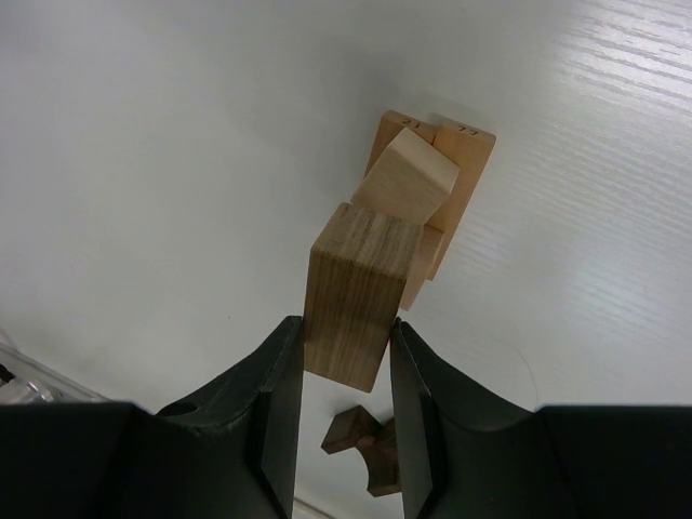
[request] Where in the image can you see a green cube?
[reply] I can't find the green cube in this picture.
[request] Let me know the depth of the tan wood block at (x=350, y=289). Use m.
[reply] Estimated at 0.129 metres.
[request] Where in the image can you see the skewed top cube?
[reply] (x=402, y=173)
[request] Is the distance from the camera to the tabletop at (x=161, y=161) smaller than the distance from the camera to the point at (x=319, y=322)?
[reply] No
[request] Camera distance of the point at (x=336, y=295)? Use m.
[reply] The point at (x=336, y=295) sits about 0.132 metres away.
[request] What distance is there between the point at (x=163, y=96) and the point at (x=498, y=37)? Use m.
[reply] My estimate is 0.173 metres.
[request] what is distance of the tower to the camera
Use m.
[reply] 0.173 metres or so.
